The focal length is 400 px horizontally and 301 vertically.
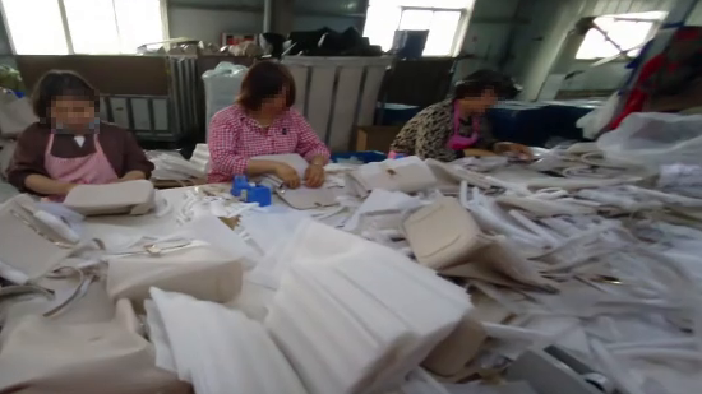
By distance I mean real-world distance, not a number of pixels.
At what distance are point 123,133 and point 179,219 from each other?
575mm

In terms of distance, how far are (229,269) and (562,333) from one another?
65.3 cm

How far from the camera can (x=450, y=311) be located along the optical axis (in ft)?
2.082

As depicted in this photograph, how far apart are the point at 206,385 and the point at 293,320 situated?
22.4 centimetres

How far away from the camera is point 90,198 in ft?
3.475

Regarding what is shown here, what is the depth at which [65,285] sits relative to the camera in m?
0.744

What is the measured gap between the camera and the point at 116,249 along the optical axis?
36.52 inches

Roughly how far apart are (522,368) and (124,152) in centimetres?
148.7

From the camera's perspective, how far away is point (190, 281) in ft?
2.328

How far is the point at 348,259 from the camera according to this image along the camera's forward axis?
2.370ft

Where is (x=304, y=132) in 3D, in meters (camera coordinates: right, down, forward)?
(-0.210, -0.375, 1.787)

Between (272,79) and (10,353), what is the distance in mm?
1367

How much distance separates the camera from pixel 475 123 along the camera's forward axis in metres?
2.437

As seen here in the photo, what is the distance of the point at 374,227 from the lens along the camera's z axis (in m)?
1.121

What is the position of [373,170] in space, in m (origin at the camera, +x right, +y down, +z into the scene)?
(0.064, -0.117, 1.462)

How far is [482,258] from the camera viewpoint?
0.900 m

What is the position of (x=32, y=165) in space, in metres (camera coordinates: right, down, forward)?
(-1.140, -0.166, 1.200)
